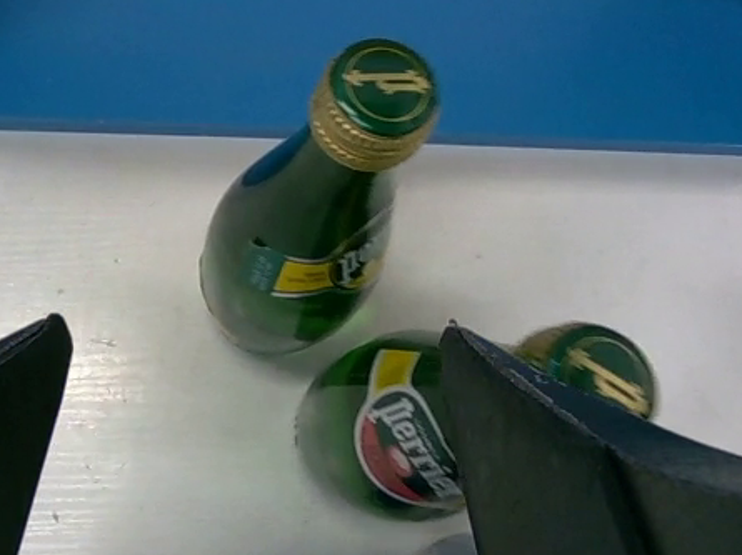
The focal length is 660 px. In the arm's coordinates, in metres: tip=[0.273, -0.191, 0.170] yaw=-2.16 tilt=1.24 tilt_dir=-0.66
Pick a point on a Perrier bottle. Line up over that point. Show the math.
Perrier bottle: pixel (300, 227)
Spot straight below the gripper: (198, 417)
Gap right in the picture ≈ 0.016 m
Gap up in the picture ≈ 0.039 m
Picture right, in the arm's axes = (cos(yaw), sin(yaw)) = (cos(-2.16), sin(-2.16)) = (-0.556, -0.831)
Picture up, in the arm's axes = (-sin(yaw), cos(yaw)) = (0.831, -0.556)
Move = gap right × picture right + gap up × picture up = 0.016 × (-0.556, -0.831) + 0.039 × (0.831, -0.556) = (0.024, -0.035) m
Goal = tip + move = (0.273, -0.191) + (0.024, -0.035) = (0.297, -0.226) m
Distance to move = √(0.024² + (-0.035)²) = 0.042 m
Lined up already (within 0.02 m)? 0.042 ≥ 0.02, so no
